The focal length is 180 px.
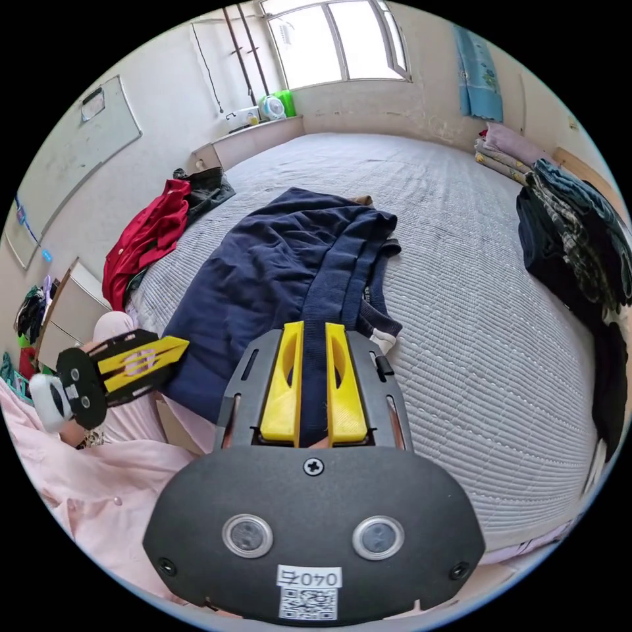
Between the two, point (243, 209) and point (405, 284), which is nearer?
point (405, 284)

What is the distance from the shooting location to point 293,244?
0.275 m

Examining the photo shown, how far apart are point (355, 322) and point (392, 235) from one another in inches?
8.80

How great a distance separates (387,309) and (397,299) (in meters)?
0.022

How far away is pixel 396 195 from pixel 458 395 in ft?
1.604

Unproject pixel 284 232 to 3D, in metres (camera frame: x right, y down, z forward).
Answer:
(-0.053, -0.154, 0.288)

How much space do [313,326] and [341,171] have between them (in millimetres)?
653

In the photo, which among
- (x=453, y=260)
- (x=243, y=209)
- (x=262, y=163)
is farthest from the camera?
(x=262, y=163)

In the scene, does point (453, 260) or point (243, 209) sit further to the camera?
point (243, 209)

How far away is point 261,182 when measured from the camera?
59.6 centimetres

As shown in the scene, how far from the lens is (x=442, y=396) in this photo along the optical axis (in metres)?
0.166

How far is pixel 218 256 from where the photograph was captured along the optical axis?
0.266m

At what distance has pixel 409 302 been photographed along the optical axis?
23.2cm

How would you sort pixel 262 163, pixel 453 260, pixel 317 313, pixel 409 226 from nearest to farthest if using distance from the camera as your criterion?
pixel 317 313 → pixel 453 260 → pixel 409 226 → pixel 262 163

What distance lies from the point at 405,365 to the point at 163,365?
0.976 ft

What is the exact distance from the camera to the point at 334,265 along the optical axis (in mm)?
247

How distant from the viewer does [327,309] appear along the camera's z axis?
0.213 meters

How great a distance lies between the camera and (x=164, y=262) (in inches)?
16.08

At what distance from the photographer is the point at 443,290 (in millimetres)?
236

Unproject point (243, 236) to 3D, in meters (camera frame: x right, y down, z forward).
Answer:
(-0.125, -0.151, 0.288)

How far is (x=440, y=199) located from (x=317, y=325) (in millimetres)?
518

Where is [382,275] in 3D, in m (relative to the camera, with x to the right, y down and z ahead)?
(0.096, -0.069, 0.251)

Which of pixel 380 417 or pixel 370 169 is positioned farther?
pixel 370 169
